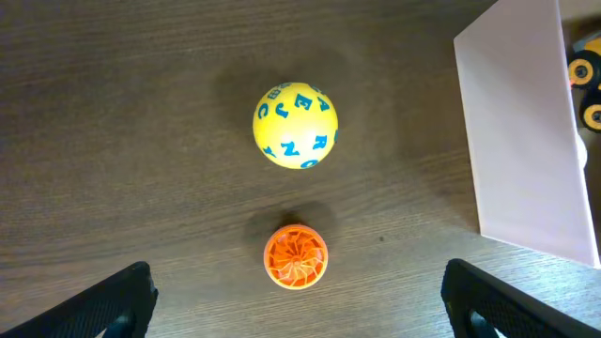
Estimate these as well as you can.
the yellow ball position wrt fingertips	Left: 0.004 metres, up: 0.008 metres and forward: 0.132 metres.
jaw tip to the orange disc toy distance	0.149 metres.
